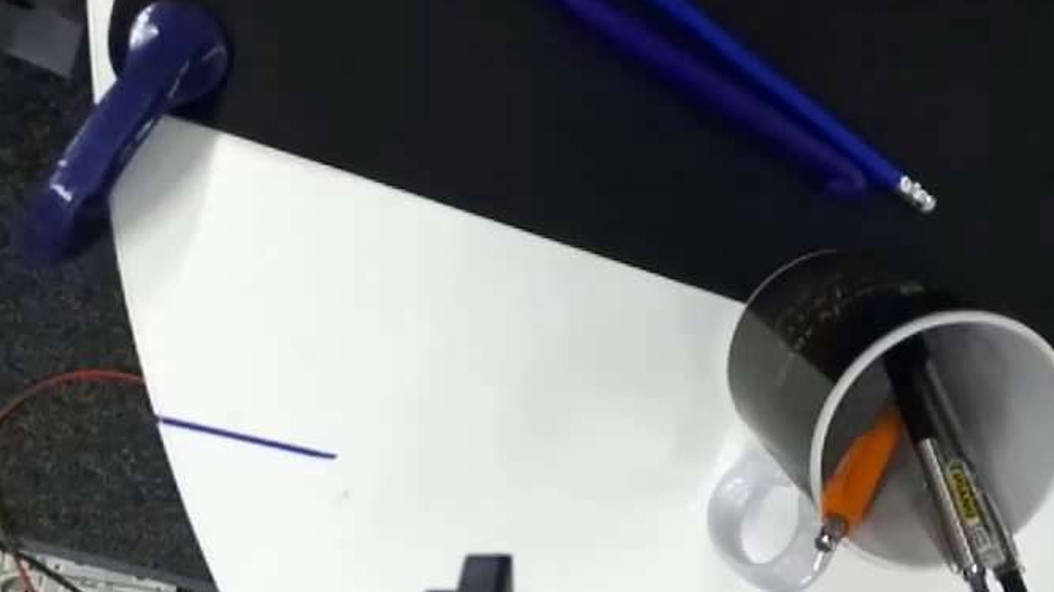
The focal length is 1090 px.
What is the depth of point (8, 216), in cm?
103.0
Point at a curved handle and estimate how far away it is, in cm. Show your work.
Pixel: (173, 62)
Edges: (59, 262), (202, 9)
Size in pixels = √((202 - 59)² + (262 - 9)²) = 291 px
Real size ≈ 9.4 cm
Depth = focal length · real size / size in pixels = 1090 · 9.4 / 291 = 35.2 cm
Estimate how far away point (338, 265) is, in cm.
38.8
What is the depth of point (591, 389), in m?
0.421
